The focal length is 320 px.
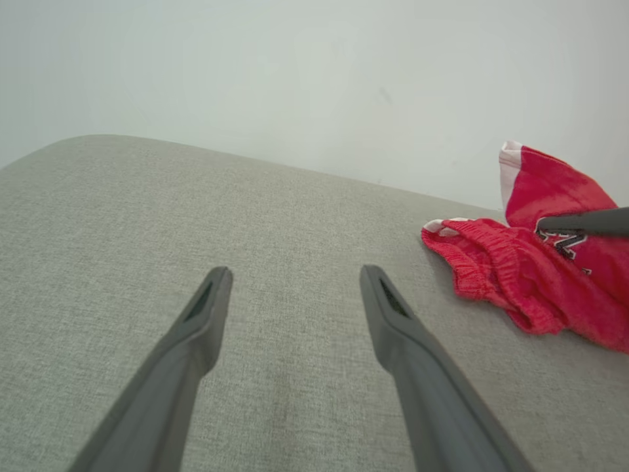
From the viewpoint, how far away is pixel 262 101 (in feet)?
1.944

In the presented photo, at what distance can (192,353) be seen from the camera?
0.072 m

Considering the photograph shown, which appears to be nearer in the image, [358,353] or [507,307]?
[358,353]

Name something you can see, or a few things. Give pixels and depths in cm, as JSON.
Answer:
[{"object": "garment", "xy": [577, 288], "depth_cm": 23.7}]

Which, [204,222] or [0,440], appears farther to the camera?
[204,222]

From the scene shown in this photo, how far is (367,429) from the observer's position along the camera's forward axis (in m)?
0.168

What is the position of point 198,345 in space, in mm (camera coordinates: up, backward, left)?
(-27, -74, 28)

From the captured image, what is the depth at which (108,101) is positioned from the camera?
593 millimetres

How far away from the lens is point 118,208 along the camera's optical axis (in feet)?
0.887

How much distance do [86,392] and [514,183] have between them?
13.31 inches

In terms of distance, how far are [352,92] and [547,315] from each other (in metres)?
0.476

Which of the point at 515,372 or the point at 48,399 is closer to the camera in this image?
the point at 48,399

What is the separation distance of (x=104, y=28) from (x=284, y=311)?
2.047 feet

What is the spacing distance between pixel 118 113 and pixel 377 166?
0.522 metres

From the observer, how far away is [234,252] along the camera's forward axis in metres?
0.251

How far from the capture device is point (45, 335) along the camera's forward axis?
0.166 metres

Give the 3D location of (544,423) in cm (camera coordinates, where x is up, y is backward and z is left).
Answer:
(-11.4, -19.4, -14.0)

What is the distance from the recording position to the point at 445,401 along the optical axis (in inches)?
2.55
